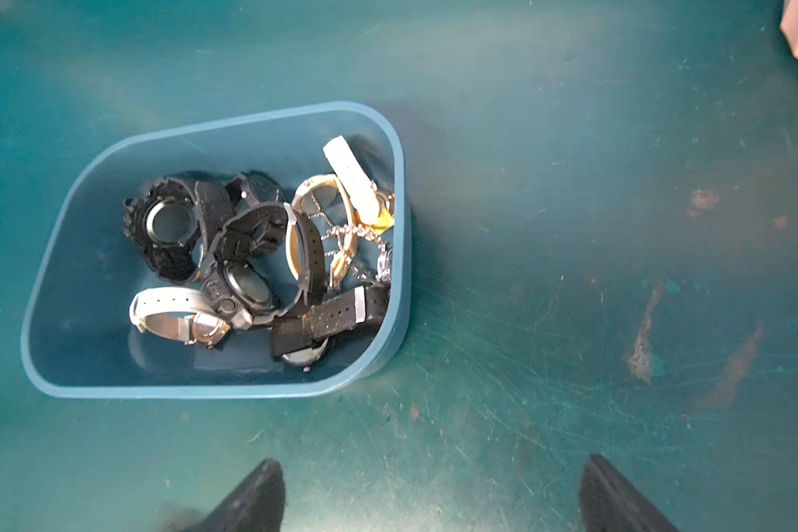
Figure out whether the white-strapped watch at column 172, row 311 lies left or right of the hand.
Pretty sure it's left.
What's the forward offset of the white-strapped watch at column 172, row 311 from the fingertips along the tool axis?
0.129 metres more.
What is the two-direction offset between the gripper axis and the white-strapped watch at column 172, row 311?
Move 0.154 metres to the left and 0.026 metres down.
